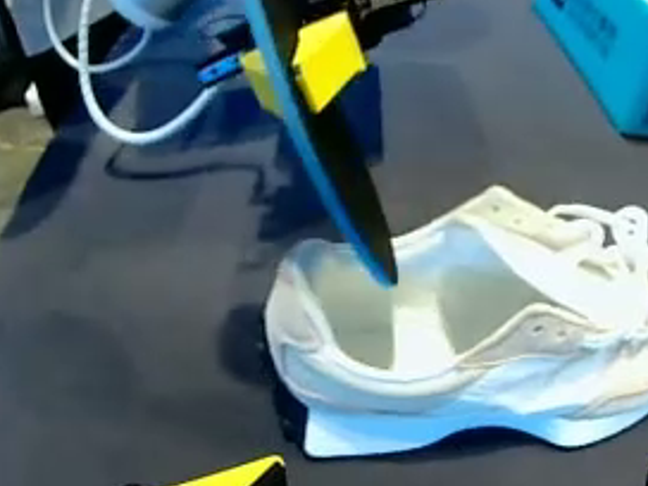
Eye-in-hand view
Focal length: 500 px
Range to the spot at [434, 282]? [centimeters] 25.8 cm
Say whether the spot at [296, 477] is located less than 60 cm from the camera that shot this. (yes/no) Yes
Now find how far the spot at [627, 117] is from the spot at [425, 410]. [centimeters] 39.7 cm
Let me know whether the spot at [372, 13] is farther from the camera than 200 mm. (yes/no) Yes
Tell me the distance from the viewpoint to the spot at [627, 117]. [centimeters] 43.9 cm
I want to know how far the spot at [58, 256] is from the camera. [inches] 16.0 in
